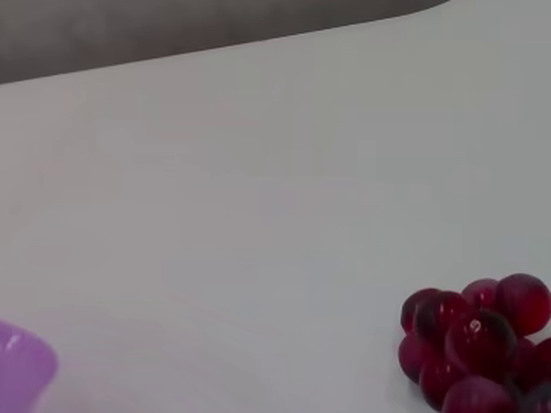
(1) Depth reading at point (246, 204)? Round it. Tell me briefly.
Solution: Looks like 0.42 m.
(2) Depth reading at point (235, 5)? Round it. Tell me briefly.
Solution: Looks like 0.60 m.
(3) Depth reading at point (461, 277)? Round it. Tell me briefly.
Solution: Looks like 0.33 m.
(4) Depth reading at point (487, 286)? Round it. Tell me briefly.
Solution: Looks like 0.29 m.
(5) Depth reading at point (544, 275)? Round it. Tell me briefly.
Solution: Looks like 0.32 m.
(6) Depth reading at point (504, 269)? Round it. Tell me briefly.
Solution: Looks like 0.33 m.
